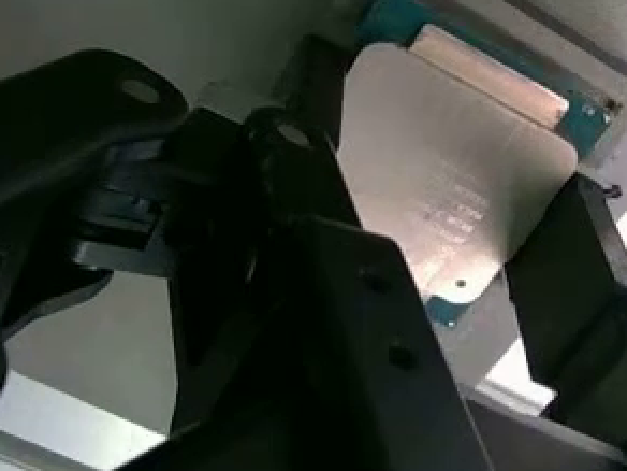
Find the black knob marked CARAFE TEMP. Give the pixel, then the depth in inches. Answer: No black knob marked CARAFE TEMP in this image
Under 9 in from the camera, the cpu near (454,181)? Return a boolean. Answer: True
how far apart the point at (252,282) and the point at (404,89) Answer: 2.0 in
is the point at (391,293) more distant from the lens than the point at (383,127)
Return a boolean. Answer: False
